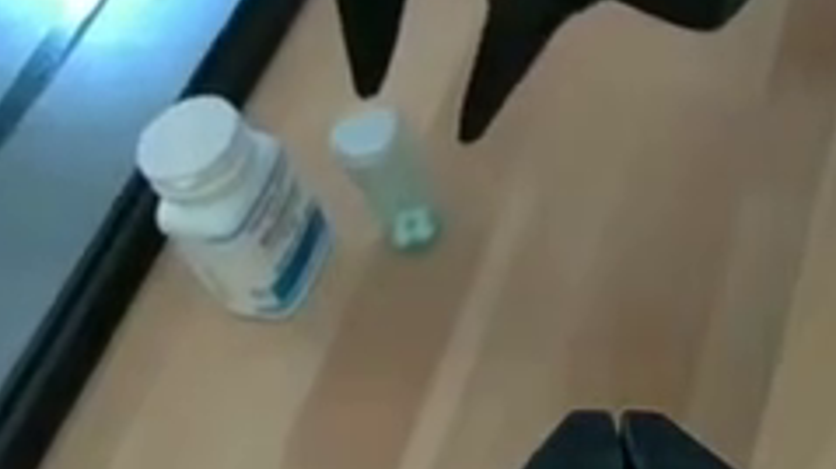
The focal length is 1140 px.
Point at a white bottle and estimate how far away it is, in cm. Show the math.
Location: (243, 218)
Opposite edges: (169, 109), (297, 301)
Size in the image = √((297 - 169)² + (301 - 109)²) = 231 px
Real size ≈ 8.8 cm
Distance from the camera = focal length × real size / size in the image = 1140 × 8.8 / 231 = 43.4 cm
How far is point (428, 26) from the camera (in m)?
0.54
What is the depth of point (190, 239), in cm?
41.1
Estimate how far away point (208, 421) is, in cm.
43.2
